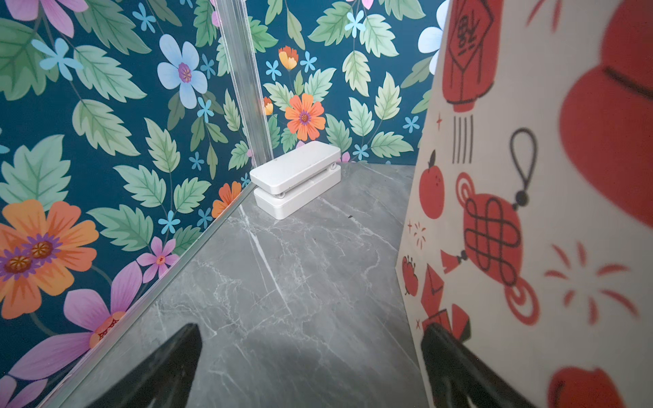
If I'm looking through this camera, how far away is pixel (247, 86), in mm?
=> The depth is 436 millimetres.
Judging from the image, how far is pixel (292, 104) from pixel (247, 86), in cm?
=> Best guess: 9.0 centimetres.
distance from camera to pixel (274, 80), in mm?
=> Maybe 438 millimetres.
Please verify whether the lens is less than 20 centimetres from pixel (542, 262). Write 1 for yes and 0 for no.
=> 1
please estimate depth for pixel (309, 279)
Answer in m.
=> Depth: 0.237 metres.
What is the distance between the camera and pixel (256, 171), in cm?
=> It's about 32.6 centimetres away.
